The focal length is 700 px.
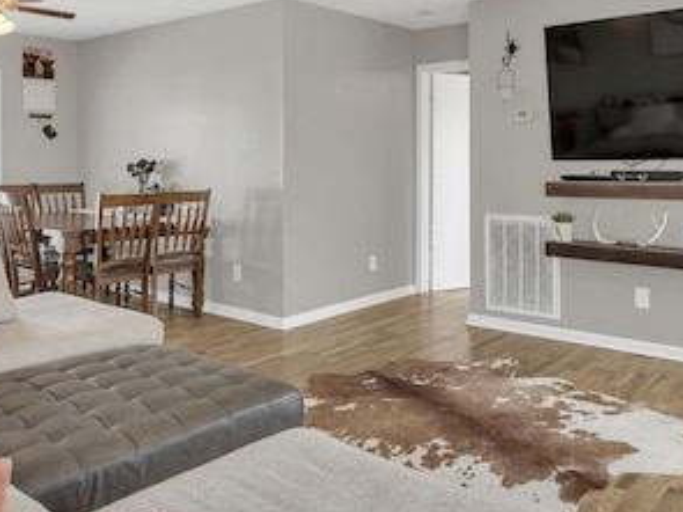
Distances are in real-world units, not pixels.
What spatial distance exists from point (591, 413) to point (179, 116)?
3.99 m

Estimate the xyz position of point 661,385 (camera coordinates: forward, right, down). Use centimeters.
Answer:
(375, 171, 68)

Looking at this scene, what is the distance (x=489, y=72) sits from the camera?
4.79 m

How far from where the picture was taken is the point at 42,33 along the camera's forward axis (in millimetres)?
6280

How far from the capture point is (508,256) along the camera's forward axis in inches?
191

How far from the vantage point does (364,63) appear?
5.56 meters

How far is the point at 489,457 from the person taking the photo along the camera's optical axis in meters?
2.88

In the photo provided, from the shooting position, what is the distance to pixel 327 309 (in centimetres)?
545

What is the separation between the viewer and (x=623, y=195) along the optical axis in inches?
166

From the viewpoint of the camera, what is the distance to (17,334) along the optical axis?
2.90m

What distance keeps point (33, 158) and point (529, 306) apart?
15.2 ft

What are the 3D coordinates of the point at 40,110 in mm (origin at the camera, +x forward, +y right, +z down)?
(6507, -2774, -1371)

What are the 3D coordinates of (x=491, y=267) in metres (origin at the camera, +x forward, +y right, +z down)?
(4.95, 1.07, 0.07)

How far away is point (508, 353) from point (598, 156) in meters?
1.36

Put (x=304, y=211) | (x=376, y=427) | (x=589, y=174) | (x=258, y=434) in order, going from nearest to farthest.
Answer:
(x=258, y=434) → (x=376, y=427) → (x=589, y=174) → (x=304, y=211)

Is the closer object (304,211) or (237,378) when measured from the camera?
(237,378)

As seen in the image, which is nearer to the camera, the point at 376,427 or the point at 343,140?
the point at 376,427

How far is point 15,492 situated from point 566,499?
1784 mm

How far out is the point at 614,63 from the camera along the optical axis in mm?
4155

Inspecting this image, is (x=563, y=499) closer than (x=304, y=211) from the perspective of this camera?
Yes

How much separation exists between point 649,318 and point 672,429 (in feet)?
4.29

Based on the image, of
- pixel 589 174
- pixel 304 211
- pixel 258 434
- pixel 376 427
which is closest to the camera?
pixel 258 434

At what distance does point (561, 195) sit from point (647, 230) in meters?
0.57
